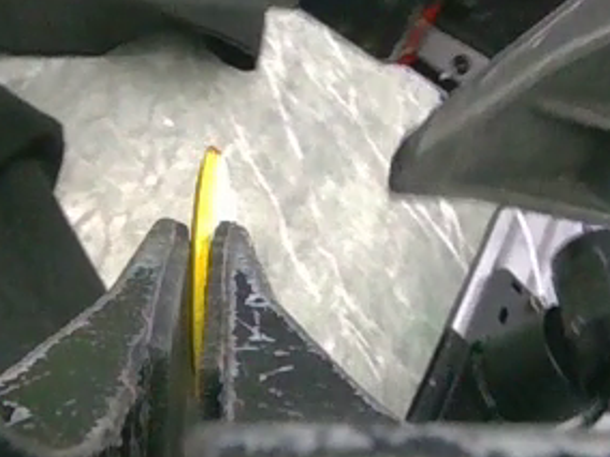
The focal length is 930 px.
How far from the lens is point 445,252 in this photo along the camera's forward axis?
25.52 inches

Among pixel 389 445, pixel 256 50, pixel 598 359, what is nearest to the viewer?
pixel 389 445

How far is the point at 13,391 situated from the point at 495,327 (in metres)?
0.557

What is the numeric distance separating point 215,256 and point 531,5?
6.63 inches

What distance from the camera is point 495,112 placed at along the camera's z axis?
0.183 meters

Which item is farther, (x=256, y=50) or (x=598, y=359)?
(x=256, y=50)

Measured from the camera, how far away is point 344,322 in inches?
21.49

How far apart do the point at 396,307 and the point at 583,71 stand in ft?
1.286

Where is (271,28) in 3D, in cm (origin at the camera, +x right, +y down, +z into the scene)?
(-2.4, -14.4, 65.5)

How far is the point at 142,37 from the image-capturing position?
0.563 m

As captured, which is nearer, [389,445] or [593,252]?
[389,445]

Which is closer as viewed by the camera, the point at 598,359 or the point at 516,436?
the point at 516,436

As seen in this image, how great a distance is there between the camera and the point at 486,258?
668mm

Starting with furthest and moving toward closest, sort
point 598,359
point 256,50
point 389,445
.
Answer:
point 256,50, point 598,359, point 389,445

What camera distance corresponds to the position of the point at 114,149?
50.1 centimetres

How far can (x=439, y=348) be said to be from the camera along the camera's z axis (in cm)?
58.7

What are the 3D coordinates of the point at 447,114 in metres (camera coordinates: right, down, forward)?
(0.027, -0.022, 0.181)

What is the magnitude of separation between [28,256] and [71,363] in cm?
33.3

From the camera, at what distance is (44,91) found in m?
0.489

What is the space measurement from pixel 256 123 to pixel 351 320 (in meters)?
0.139

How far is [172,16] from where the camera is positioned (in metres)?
0.552

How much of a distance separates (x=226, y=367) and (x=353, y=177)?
0.539 meters

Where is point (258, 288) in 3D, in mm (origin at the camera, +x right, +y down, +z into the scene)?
(-6, 7, 114)
